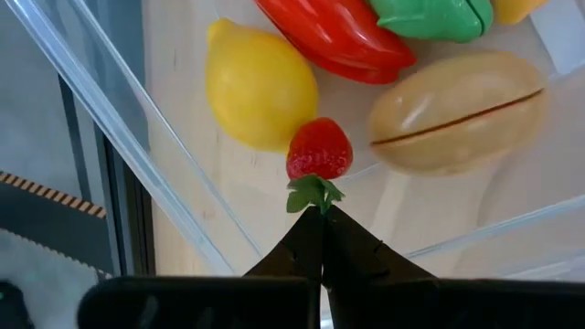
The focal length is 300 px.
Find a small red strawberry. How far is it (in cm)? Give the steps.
Pixel: (320, 155)
Endpoints: (288, 149), (351, 147)
Size in pixels = sqrt((351 - 288)^2 + (149 - 147)^2) = 63 px
True size: about 2.3 cm
Distance = focal length * true size / size in pixels = 300 * 2.3 / 63 = 11.0 cm
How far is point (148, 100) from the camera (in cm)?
16.9
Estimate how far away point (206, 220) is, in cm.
18.5
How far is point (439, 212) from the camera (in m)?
0.14
